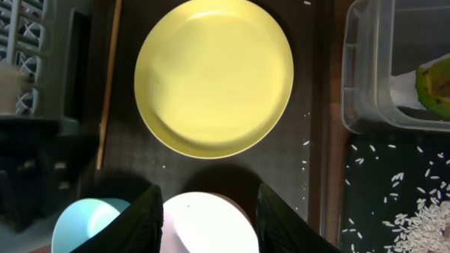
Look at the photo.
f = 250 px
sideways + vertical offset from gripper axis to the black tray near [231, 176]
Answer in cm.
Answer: Right 2.8 cm, down 10.6 cm.
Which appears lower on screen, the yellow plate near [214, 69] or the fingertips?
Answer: The fingertips.
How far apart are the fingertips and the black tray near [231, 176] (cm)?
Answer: 18.8 cm.
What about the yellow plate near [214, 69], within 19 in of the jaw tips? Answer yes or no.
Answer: Yes.
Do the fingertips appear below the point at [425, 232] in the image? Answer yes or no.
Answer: No.
